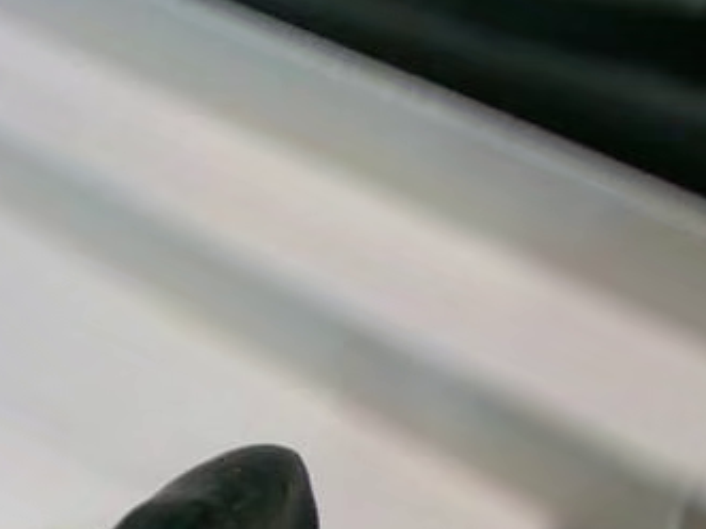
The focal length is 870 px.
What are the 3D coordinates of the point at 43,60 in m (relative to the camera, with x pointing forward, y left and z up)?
(0.228, 0.073, 0.048)

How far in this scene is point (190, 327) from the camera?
0.595 ft

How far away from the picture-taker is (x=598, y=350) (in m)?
0.151

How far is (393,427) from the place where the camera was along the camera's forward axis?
158mm

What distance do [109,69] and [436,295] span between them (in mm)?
103

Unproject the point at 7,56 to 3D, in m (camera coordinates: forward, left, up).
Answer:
(0.232, 0.083, 0.050)

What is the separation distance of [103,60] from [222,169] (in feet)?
0.159

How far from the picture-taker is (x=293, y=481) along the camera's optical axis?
0.311 feet

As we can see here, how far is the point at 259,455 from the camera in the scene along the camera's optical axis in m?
0.096

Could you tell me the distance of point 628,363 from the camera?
14.8 centimetres

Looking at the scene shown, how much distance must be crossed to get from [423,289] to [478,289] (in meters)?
0.011

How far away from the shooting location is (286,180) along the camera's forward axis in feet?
0.622

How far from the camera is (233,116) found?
7.93 inches

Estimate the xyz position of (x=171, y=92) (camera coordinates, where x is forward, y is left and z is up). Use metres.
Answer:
(0.210, 0.040, 0.039)

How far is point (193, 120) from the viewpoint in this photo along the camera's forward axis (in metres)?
0.205
